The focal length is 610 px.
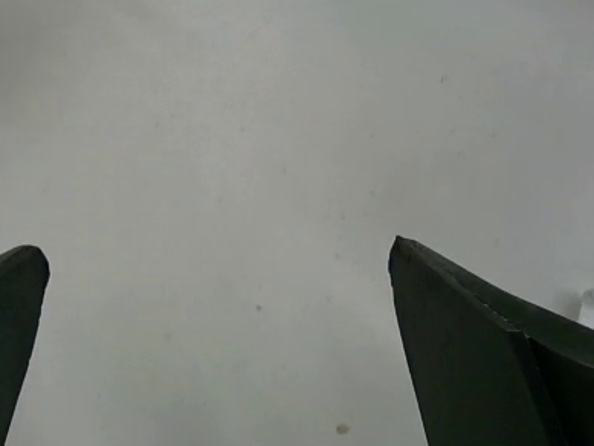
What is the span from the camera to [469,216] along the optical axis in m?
0.282

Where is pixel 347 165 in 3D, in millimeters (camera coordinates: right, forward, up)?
(25, 313, 30)

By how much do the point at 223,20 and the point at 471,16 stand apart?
0.496ft

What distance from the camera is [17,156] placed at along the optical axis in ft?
1.373

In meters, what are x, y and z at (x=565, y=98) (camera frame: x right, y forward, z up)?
(0.120, 0.278, 0.056)

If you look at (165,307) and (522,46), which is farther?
(165,307)

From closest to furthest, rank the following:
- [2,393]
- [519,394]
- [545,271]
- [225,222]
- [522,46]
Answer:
[519,394], [2,393], [545,271], [522,46], [225,222]

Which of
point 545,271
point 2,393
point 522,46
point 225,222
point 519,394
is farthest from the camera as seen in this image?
point 225,222

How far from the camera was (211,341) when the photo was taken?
318mm

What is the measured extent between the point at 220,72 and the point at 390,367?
197 mm

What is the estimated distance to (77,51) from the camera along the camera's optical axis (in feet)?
1.382

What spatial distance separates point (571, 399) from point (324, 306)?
226 millimetres

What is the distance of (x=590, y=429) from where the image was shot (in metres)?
0.071

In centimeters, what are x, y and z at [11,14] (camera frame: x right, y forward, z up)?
(-23.7, 46.8, 17.3)

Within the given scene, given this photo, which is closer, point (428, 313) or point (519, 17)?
point (428, 313)

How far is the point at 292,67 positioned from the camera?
34.2cm

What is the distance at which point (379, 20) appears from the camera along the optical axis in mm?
327

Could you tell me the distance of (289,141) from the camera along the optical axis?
0.330 metres

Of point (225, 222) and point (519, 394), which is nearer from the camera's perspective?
point (519, 394)

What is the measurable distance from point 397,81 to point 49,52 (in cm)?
27.4

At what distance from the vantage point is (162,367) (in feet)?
1.069

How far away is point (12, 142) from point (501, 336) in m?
0.417

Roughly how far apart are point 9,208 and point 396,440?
297 millimetres
